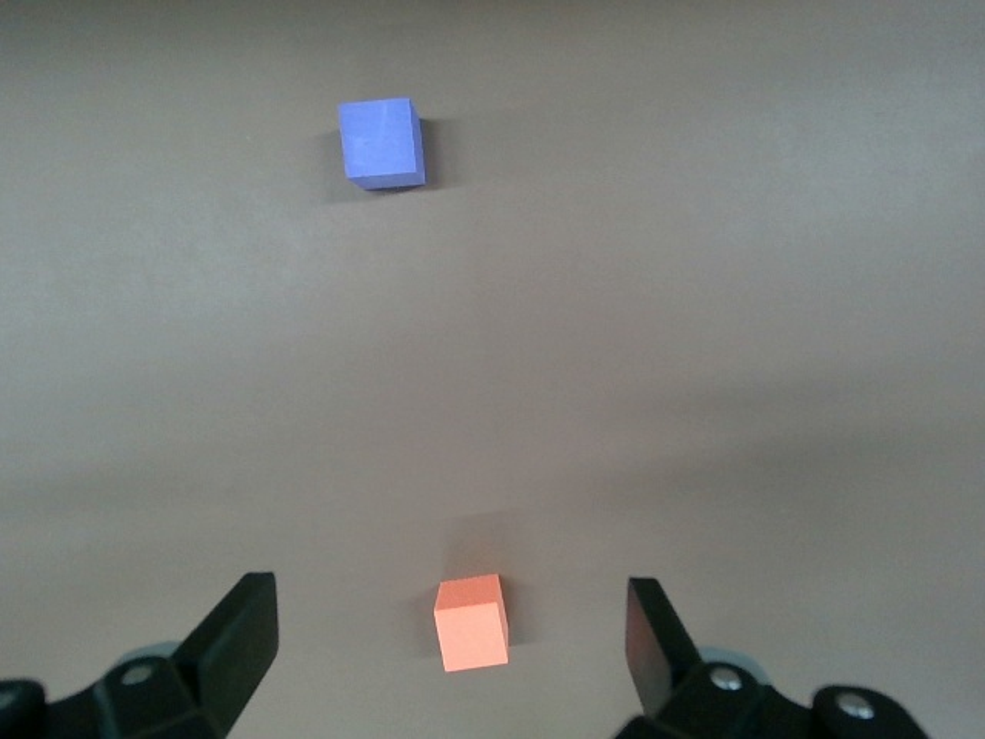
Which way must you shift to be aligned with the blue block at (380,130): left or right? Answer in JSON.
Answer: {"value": "left"}
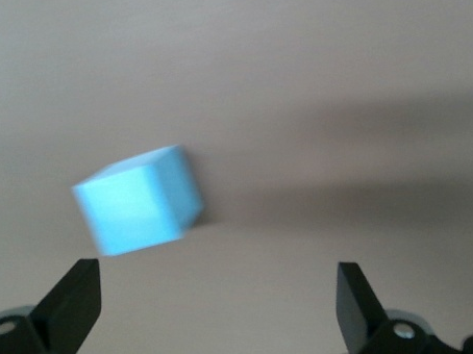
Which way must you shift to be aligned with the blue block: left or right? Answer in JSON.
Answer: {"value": "left"}
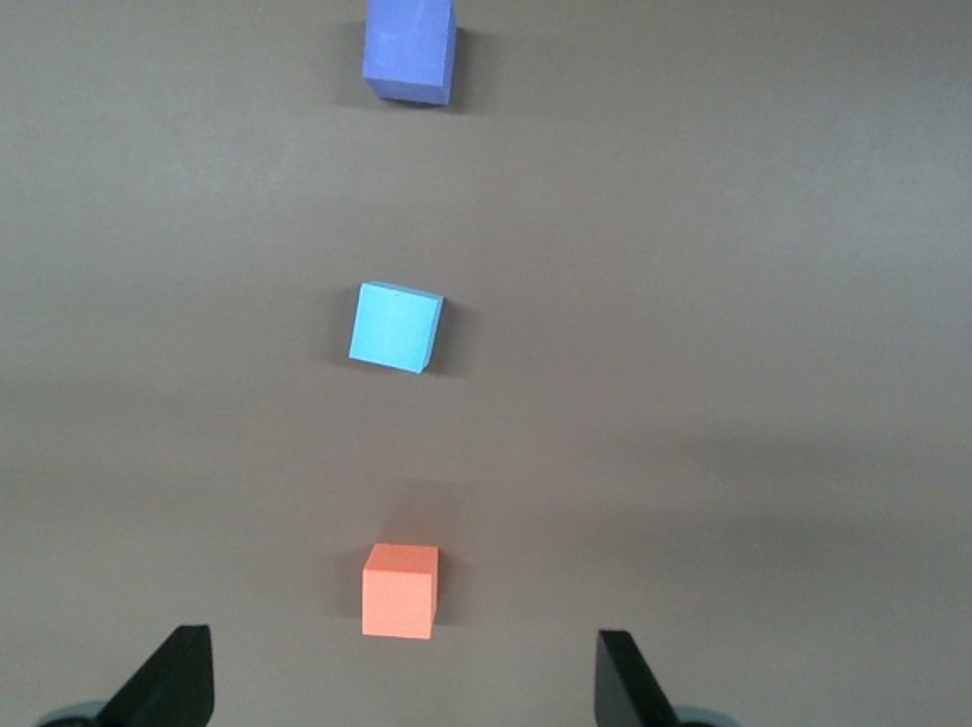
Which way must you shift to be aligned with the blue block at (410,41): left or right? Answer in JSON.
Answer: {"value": "left"}
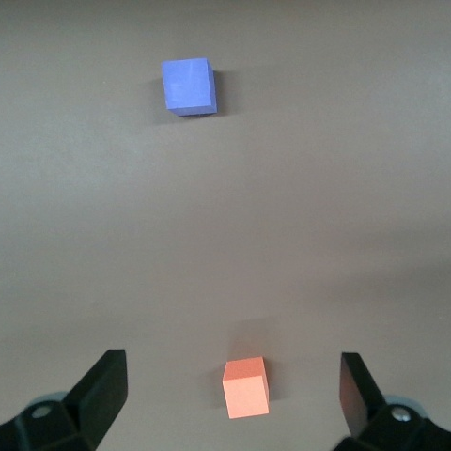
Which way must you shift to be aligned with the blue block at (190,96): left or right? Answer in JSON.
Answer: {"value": "left"}
